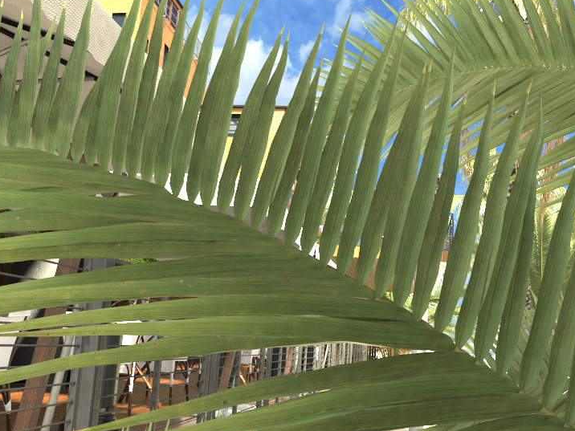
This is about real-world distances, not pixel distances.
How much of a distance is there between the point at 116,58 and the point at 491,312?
471 millimetres

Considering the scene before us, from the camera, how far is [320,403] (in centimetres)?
36

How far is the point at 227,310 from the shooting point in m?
0.41

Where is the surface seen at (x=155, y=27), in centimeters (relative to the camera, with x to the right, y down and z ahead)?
(-15, -21, 81)

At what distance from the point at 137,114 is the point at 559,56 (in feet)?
3.20

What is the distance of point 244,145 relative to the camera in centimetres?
68

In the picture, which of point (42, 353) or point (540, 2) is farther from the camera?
point (42, 353)

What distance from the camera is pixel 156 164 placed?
66 centimetres

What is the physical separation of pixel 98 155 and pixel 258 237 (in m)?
0.21

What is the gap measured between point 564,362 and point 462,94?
1.16 metres

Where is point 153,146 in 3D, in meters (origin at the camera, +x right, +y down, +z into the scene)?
(-0.13, -0.07, 0.68)

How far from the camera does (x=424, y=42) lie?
5.64 feet

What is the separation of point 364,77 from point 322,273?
1482mm

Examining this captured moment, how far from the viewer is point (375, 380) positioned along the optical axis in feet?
1.40

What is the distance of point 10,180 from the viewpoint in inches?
22.1

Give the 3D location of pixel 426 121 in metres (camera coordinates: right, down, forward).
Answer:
(0.32, -0.21, 1.63)

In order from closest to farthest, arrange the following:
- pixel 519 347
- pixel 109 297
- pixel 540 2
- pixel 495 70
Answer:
1. pixel 109 297
2. pixel 540 2
3. pixel 495 70
4. pixel 519 347

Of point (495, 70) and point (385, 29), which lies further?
point (385, 29)

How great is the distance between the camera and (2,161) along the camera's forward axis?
0.61 meters

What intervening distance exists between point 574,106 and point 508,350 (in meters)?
0.91

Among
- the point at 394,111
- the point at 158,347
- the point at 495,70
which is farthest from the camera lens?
the point at 394,111

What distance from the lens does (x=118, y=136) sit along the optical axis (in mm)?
693

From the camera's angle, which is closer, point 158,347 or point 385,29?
point 158,347
